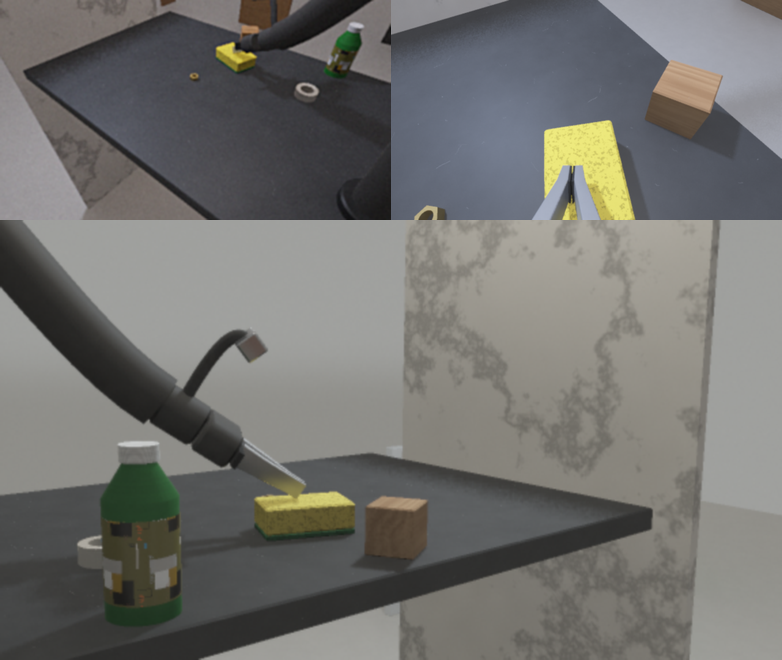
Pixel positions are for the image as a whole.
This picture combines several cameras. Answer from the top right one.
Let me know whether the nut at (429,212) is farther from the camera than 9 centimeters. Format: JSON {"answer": true}
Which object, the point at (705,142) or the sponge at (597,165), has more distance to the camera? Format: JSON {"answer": "point at (705,142)"}
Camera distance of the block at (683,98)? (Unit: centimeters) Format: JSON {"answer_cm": 17.7}
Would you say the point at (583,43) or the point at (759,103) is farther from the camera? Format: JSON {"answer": "point at (759,103)"}
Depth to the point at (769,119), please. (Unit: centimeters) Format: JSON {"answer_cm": 118.3}
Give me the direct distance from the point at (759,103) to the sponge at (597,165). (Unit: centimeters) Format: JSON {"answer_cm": 154.0}
